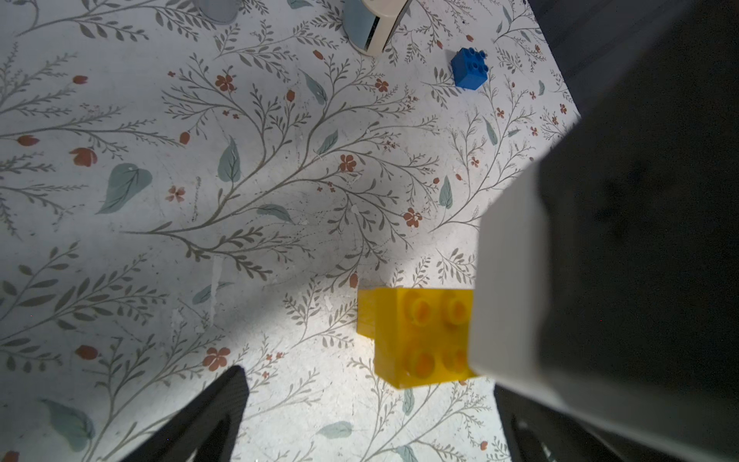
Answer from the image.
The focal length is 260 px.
If a fog effect that thickens with distance were added to this image, which of the yellow toy block at pixel [417, 321] or the blue block at pixel [468, 61] would stay more clearly visible?
the yellow toy block
If the blue block at pixel [468, 61] is ranked as more distant from the camera than the yellow toy block at pixel [417, 321], is that ranking wrong or correct?
correct
